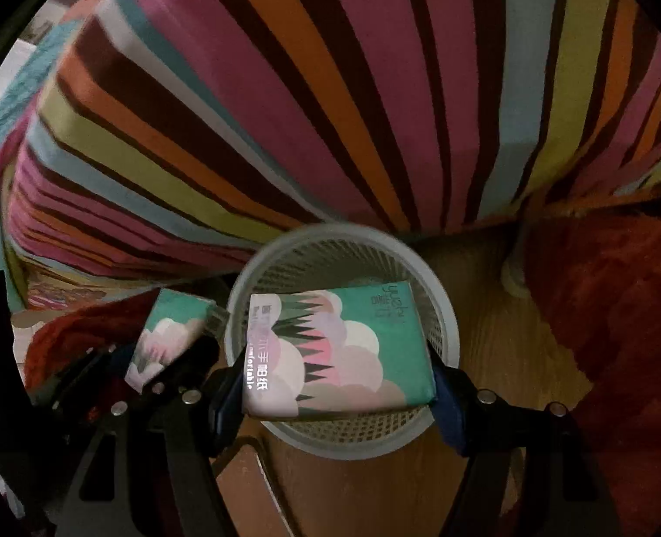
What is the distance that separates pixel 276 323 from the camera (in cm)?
10.5

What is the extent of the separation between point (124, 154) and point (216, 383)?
133mm

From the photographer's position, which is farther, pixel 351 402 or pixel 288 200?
pixel 288 200

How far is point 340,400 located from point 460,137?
147mm

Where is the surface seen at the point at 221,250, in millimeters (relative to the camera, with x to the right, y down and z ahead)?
(-118, -20, 272)

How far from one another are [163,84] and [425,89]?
4.59 inches

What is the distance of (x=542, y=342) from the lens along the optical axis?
0.368m

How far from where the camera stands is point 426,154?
5.67 inches

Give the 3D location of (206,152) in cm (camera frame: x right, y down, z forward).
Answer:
(-6.9, -6.4, 12.6)

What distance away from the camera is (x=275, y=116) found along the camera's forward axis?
0.110 m

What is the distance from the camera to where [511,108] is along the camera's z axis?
99mm

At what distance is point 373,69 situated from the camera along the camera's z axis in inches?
3.44

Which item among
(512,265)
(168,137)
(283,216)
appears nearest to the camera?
(168,137)

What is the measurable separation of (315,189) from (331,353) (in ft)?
0.393

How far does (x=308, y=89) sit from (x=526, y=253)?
343 mm

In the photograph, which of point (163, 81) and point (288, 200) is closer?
point (163, 81)

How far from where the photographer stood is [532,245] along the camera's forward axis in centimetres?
27.7

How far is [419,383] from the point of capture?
0.086 meters

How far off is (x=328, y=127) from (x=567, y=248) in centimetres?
25.1

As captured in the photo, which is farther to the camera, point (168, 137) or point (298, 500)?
point (298, 500)

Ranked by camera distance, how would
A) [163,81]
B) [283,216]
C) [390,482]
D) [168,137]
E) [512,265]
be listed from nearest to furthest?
1. [163,81]
2. [168,137]
3. [283,216]
4. [512,265]
5. [390,482]

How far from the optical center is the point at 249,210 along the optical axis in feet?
0.641

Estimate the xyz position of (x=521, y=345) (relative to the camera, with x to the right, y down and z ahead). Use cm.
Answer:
(35.0, 14.0, 38.3)
